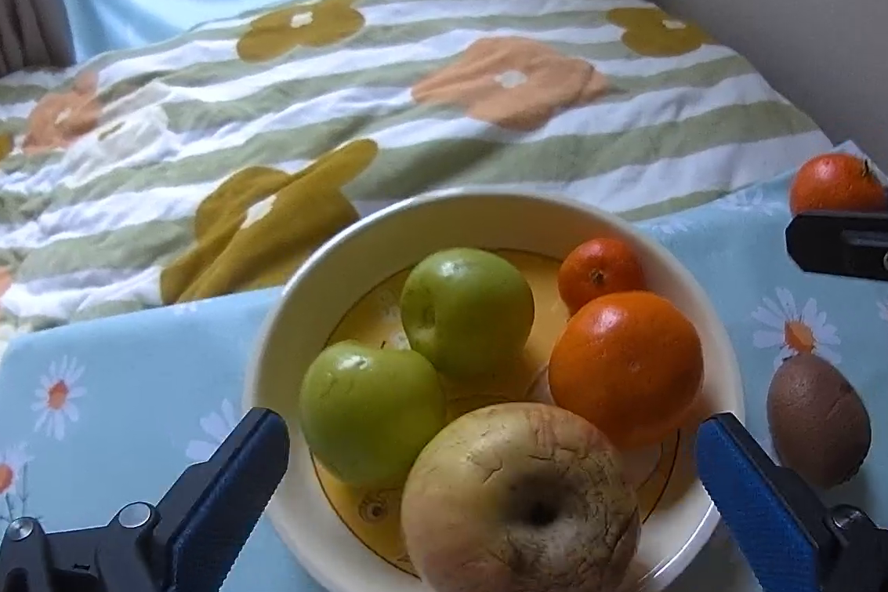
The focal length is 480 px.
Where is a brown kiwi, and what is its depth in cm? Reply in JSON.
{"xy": [820, 423], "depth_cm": 16.6}
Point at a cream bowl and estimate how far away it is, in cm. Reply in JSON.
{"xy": [714, 329], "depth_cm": 19.2}
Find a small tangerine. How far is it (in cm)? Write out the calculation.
Position in the image: (600, 270)
Endpoints: (557, 286), (637, 257)
Apparent size = √((637 − 557)² + (286 − 257)²) = 85 px
Actual size ≈ 3.8 cm
Distance from the camera = focal length × actual size / apparent size = 480 × 3.8 / 85 = 21.5 cm
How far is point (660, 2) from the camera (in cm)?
110.7
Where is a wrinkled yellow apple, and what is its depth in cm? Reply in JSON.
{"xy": [522, 513], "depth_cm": 11.6}
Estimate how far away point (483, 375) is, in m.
0.190
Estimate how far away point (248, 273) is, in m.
0.461
